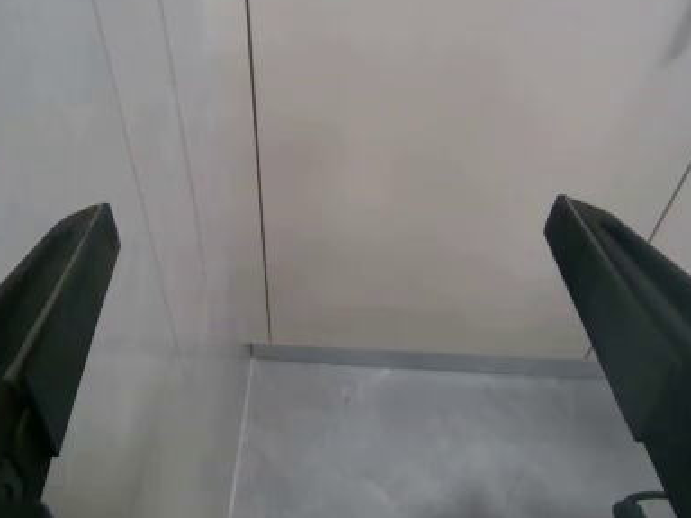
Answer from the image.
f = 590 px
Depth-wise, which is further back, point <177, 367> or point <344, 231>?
Point <344, 231>

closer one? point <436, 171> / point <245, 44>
Point <245, 44>

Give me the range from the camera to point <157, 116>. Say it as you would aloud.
Thirty-three centimetres

